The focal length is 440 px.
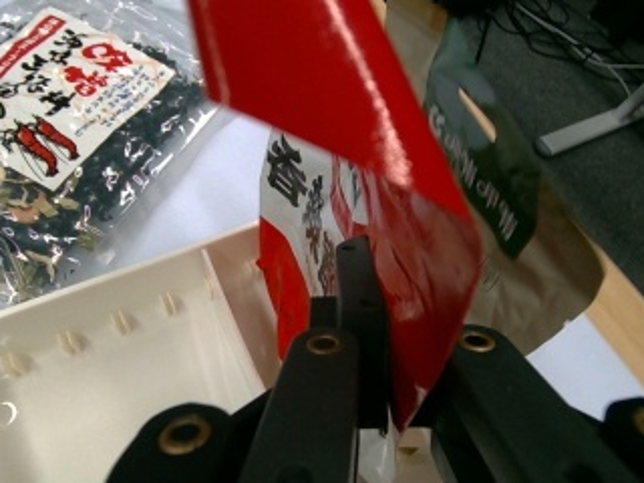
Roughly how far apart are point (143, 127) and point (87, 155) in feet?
0.130

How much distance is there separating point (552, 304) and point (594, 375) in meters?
0.209

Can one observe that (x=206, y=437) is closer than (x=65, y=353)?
Yes

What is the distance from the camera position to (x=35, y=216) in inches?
9.59

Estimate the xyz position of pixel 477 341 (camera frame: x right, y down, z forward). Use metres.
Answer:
(0.026, 0.017, 0.073)

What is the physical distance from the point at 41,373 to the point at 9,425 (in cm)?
2.5

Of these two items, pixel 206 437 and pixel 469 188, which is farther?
pixel 469 188

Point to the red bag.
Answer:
(355, 129)

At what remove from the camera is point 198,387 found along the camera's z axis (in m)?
0.235

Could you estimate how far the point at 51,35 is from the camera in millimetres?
299

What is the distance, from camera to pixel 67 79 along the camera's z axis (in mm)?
284

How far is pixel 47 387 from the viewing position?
0.728 ft

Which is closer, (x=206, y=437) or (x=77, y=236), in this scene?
(x=206, y=437)

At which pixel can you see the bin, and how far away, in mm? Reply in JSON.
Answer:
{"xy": [93, 393], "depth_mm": 225}

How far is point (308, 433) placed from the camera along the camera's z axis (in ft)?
0.175

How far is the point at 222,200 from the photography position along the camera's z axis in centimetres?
29.2

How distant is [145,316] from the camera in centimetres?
23.9

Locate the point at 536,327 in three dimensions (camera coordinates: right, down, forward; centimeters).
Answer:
(6.8, 2.7, 13.7)

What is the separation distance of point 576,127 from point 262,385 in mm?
1496
